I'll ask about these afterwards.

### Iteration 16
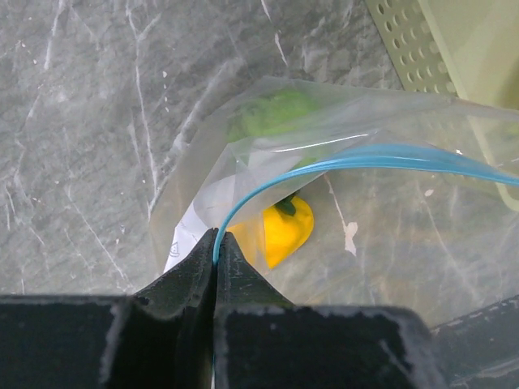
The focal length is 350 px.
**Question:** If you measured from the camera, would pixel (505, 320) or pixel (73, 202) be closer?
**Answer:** From the camera's viewpoint, the closer of pixel (505, 320) and pixel (73, 202) is pixel (73, 202).

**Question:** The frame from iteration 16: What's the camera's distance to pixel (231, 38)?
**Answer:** The camera is separated from pixel (231, 38) by 29.8 cm.


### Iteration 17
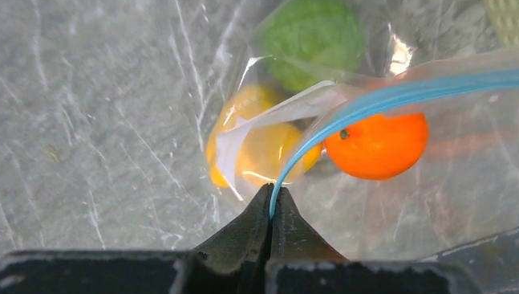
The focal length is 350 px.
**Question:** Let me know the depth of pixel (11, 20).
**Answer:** In camera coordinates, pixel (11, 20) has a depth of 32.1 cm.

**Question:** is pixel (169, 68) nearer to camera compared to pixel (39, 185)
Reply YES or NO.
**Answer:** YES

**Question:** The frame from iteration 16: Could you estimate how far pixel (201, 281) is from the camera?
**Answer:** From where the picture was taken, pixel (201, 281) is about 8.9 cm away.

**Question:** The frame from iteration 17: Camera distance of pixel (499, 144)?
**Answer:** The depth of pixel (499, 144) is 28.9 cm.

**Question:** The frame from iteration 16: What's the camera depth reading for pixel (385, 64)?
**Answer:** Measured from the camera, pixel (385, 64) is 31.5 cm away.

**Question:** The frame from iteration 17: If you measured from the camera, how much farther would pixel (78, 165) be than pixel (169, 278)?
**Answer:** Taking pixel (169, 278) as the reference, pixel (78, 165) is farther away by 32.8 cm.

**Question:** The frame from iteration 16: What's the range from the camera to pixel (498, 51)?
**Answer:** The estimated depth of pixel (498, 51) from the camera is 32.0 cm.

